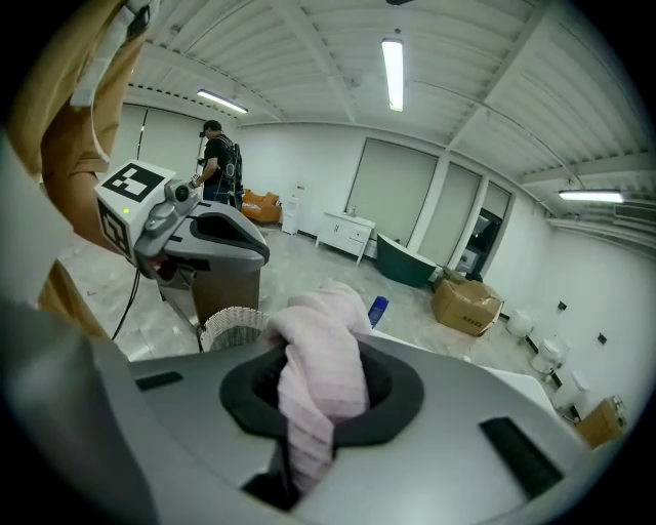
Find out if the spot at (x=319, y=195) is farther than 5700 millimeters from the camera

No

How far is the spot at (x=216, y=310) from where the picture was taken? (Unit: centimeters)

72.4 centimeters

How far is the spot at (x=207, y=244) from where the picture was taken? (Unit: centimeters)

14.5 centimeters

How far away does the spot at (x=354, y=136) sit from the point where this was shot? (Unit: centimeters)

285.8 centimeters

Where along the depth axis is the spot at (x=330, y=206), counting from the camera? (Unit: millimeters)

3480 millimeters

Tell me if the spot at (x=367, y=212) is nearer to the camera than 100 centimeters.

No

